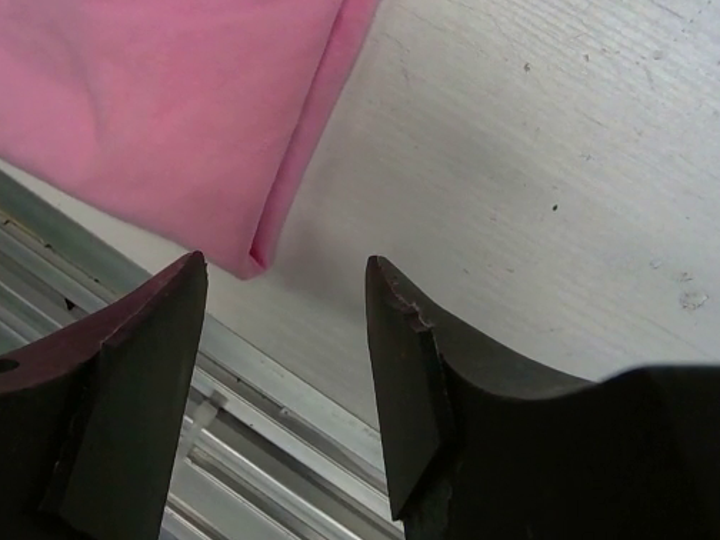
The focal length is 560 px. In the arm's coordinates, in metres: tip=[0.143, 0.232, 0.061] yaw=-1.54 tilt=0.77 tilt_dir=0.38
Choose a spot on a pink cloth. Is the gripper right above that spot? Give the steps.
Pink cloth: at (140, 27)
Where the gripper would land: (333, 232)
Offset right in the picture ≈ -0.058 m
Offset up in the picture ≈ 0.068 m
Picture right, in the arm's axes = (cos(yaw), sin(yaw)) = (cos(-1.54), sin(-1.54)) = (0.031, -1.000)
Picture up, in the arm's axes = (-sin(yaw), cos(yaw)) = (1.000, 0.031)
Move = offset right * picture right + offset up * picture up = -0.058 * (0.031, -1.000) + 0.068 * (1.000, 0.031) = (0.066, 0.060) m
Goal = tip + move = (0.143, 0.232) + (0.066, 0.060) = (0.209, 0.292) m
Distance to move = sqrt(0.066^2 + 0.060^2) = 0.089 m
Lined up (within 0.02 m)? 0.089 >= 0.02, so no
